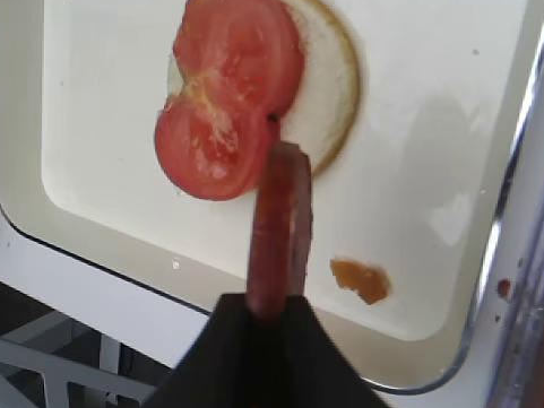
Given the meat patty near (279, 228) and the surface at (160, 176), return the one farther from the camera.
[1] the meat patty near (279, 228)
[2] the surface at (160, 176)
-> 2
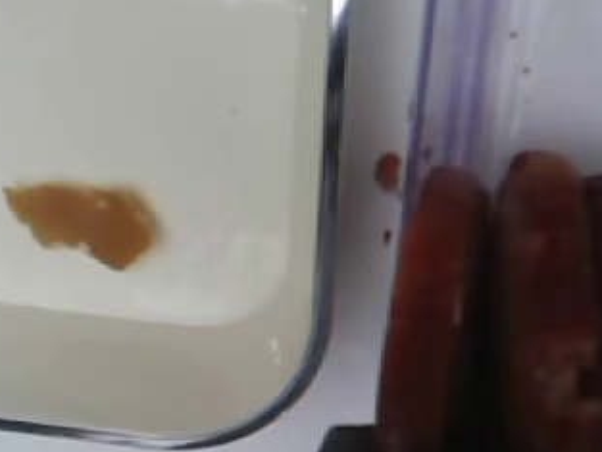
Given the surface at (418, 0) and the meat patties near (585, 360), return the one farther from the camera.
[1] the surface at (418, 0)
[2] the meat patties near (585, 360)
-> 1
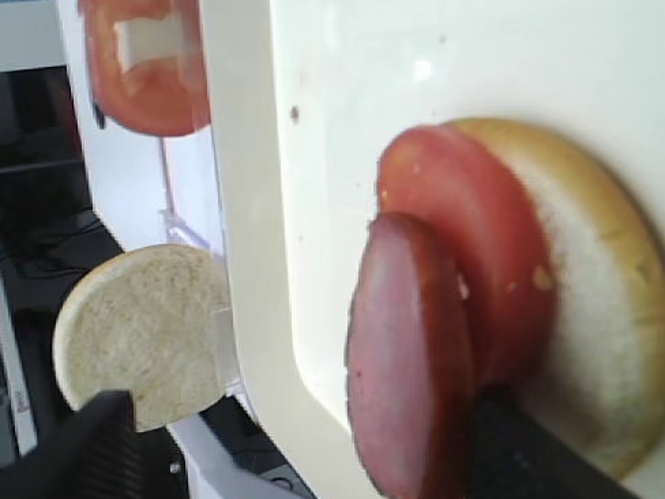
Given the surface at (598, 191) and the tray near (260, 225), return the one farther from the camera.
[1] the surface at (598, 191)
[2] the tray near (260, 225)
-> 2
